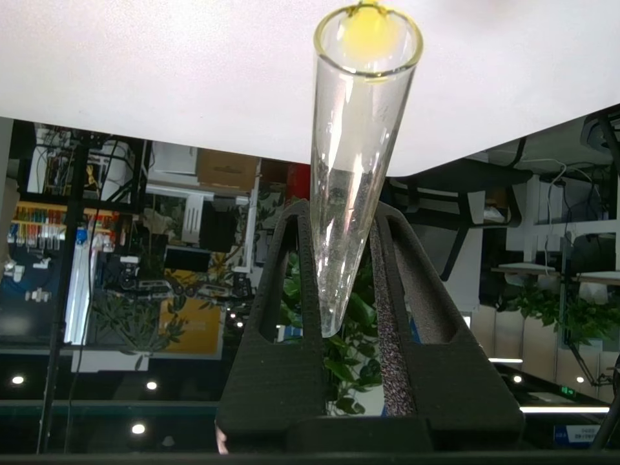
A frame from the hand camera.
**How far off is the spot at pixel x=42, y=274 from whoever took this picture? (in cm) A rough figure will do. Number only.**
353

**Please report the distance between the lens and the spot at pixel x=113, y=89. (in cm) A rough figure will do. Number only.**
32

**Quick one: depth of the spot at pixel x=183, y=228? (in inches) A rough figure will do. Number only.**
111

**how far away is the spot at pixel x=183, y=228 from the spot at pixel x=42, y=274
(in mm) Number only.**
1637

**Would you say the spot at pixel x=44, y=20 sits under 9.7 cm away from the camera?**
no

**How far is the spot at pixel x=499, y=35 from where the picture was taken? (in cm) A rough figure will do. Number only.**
19

